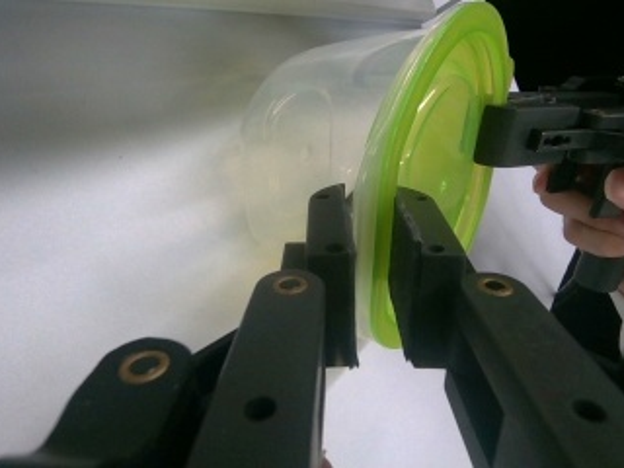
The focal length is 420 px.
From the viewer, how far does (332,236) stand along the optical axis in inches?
3.49

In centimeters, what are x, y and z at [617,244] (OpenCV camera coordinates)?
(15.9, 0.6, 20.9)

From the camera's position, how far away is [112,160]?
0.130 meters

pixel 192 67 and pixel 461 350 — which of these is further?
pixel 192 67

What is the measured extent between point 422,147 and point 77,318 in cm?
11.9

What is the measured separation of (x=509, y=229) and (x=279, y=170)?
24.9cm

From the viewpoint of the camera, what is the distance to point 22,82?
0.118m

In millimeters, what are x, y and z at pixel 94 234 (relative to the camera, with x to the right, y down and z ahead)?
(-61, 0, 122)

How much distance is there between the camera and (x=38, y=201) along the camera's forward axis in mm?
114

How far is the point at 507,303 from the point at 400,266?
30mm

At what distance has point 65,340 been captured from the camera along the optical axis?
4.35 inches

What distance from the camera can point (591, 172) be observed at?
20.7 cm

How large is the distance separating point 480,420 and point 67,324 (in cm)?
10.1

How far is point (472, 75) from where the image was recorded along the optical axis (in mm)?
147

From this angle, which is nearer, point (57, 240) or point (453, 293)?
point (453, 293)

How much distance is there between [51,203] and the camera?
11.6 centimetres

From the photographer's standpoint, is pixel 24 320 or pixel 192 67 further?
pixel 192 67

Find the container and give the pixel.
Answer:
[316, 147]
